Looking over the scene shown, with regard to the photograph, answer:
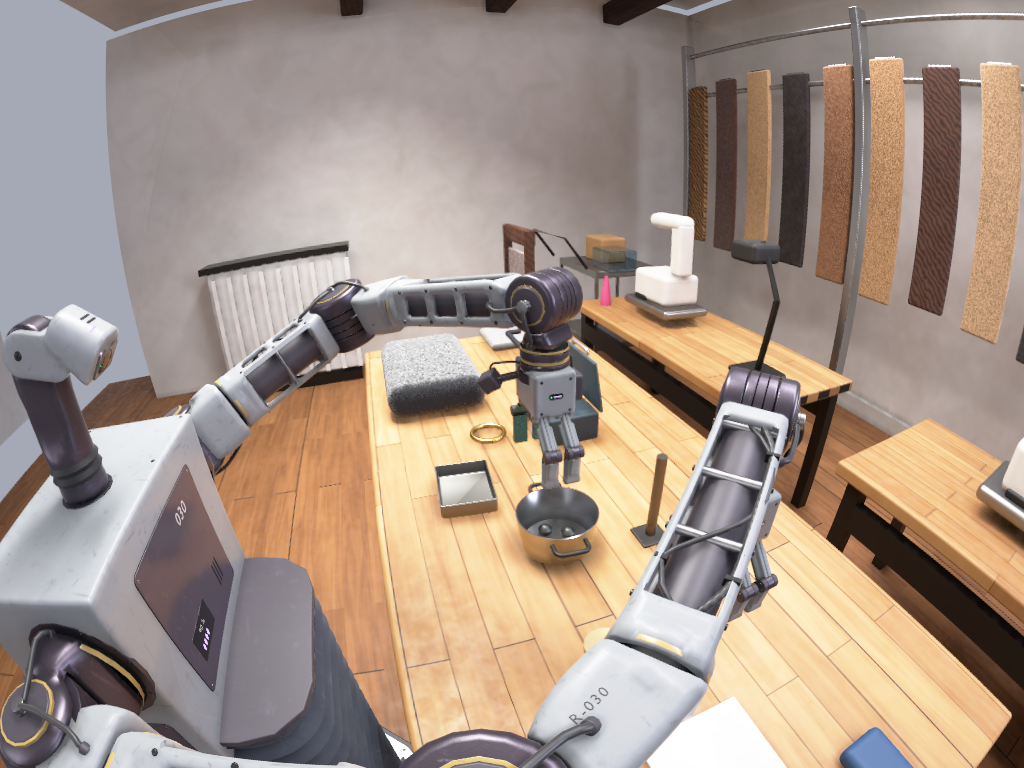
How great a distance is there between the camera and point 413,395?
155.0 centimetres

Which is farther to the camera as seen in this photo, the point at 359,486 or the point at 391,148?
the point at 391,148

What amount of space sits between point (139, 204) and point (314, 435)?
2552mm

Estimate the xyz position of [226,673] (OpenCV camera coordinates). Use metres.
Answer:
(-0.348, 0.353, 0.440)

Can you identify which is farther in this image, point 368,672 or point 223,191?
point 223,191

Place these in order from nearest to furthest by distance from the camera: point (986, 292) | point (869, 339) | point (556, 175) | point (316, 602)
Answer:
point (316, 602), point (986, 292), point (869, 339), point (556, 175)

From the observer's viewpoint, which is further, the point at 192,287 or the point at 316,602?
the point at 192,287

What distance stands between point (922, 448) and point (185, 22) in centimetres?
530.8

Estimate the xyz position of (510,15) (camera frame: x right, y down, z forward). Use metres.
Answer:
(-0.013, -3.131, 3.254)

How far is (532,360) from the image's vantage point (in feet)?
1.913

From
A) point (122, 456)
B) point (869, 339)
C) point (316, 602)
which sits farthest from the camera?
point (869, 339)

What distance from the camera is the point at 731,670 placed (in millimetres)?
684

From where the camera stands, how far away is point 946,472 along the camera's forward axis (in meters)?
1.112

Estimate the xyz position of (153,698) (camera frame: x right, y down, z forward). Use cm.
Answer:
(-33.3, 29.2, 28.9)

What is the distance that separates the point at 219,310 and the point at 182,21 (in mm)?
2526

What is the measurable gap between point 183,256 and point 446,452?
3.389m

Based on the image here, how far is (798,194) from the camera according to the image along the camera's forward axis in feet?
8.017

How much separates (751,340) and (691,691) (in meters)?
2.378

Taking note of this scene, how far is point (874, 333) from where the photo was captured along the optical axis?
2.693m

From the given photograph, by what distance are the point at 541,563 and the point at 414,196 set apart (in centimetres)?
343.7

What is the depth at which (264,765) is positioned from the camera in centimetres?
18.6

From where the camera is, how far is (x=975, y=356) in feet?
6.309

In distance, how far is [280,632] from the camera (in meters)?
0.512
